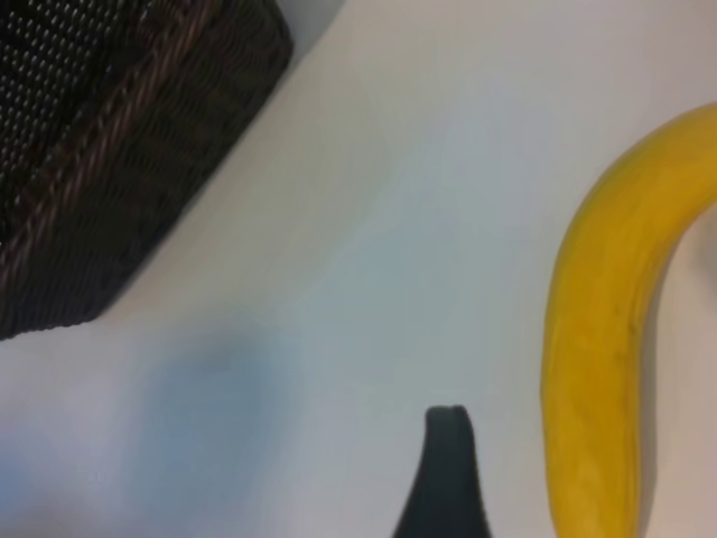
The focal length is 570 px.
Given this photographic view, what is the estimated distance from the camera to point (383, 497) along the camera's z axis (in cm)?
22.0

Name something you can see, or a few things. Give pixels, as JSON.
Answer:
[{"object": "banana", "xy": [601, 359]}]

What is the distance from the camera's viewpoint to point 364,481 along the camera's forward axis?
22.6cm
